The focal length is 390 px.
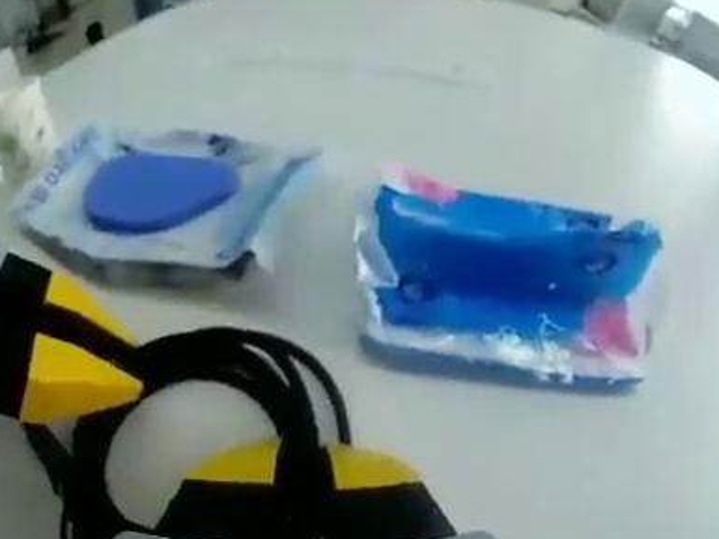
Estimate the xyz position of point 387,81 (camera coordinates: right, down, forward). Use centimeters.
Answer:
(3.0, -17.3, 33.7)

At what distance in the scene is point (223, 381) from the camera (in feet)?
0.480

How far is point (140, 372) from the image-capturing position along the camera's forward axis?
0.140 metres

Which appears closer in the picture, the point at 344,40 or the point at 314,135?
the point at 314,135

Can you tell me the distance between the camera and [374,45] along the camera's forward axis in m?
0.412

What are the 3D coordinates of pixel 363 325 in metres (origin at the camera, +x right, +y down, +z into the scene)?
(0.002, 0.023, 0.166)

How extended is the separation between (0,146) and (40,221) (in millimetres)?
114

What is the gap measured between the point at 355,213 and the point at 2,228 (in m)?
0.269

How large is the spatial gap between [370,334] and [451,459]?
0.190 ft

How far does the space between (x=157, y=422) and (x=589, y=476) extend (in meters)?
0.171

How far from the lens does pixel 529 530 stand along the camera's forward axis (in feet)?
0.357

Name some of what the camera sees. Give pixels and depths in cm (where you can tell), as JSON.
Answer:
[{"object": "blue packet", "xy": [507, 278], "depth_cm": 15.7}, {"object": "cable", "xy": [254, 362]}]

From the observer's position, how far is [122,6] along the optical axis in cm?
317.2

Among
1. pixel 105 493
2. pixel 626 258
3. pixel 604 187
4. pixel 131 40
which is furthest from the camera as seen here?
pixel 131 40

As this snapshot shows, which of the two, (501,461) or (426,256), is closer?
(501,461)

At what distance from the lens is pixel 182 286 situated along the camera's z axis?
7.03 inches

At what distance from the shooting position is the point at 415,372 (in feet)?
0.500

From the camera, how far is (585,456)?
0.126 metres
